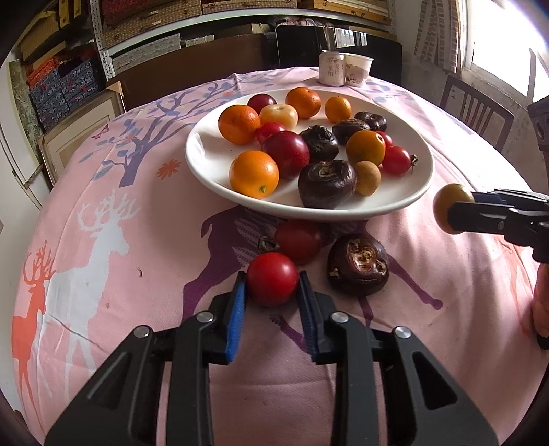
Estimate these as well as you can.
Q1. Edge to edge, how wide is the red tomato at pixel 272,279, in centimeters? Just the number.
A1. 2.8

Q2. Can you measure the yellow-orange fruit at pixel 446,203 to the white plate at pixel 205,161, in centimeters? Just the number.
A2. 20.2

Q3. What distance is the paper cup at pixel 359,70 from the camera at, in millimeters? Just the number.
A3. 369

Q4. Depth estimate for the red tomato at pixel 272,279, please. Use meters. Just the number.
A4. 0.106

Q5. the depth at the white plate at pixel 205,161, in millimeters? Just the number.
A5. 187

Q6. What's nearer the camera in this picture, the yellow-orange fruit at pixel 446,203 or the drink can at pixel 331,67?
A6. yellow-orange fruit

